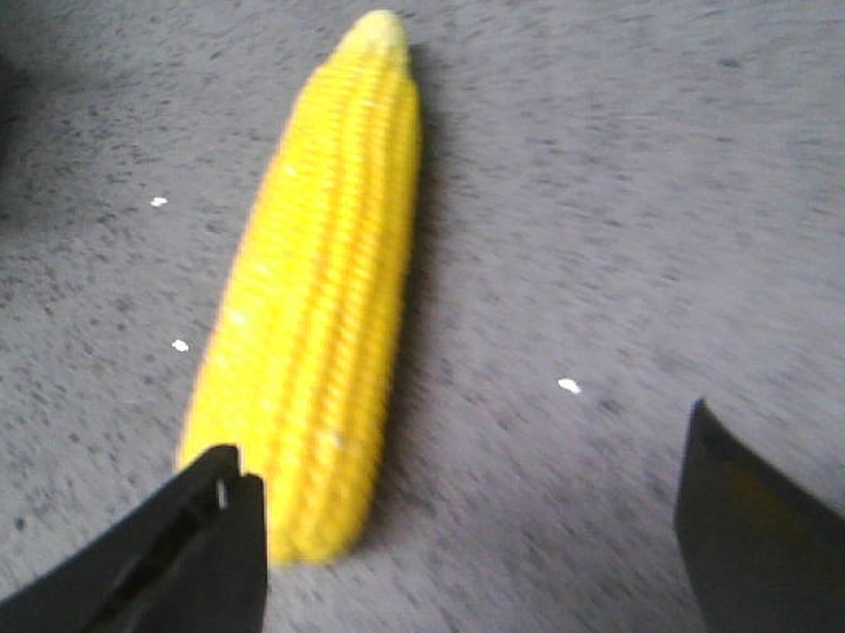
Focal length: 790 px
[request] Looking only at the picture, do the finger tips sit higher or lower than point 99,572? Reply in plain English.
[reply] In the picture, the finger tips appear higher than point 99,572.
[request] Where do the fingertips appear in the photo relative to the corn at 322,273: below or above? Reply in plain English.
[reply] In the photo, the fingertips are below the corn at 322,273.
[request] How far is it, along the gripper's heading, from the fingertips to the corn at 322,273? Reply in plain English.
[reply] Around 4.1 inches forward.
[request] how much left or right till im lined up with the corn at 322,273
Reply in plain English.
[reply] Roughly 1.5 inches to the left for the corn at 322,273.
